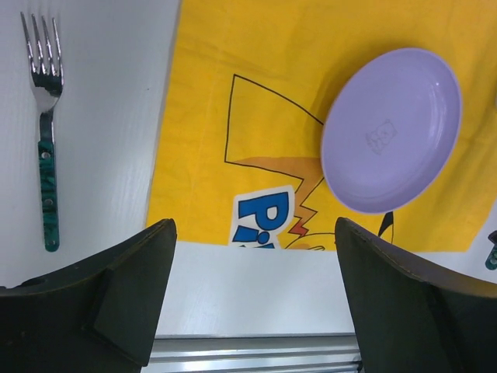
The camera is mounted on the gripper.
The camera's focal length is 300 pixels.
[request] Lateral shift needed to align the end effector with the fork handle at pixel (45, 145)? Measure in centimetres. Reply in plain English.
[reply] 18.4 cm to the left to line up with the fork handle.
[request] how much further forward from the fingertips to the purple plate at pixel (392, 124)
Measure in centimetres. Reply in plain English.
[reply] About 22.3 cm along the axis.
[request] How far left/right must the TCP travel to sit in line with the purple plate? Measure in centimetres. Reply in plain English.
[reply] From here, 17.2 cm to the right.
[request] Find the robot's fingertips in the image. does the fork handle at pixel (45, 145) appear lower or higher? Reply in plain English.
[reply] The fork handle at pixel (45, 145) is higher in the image.
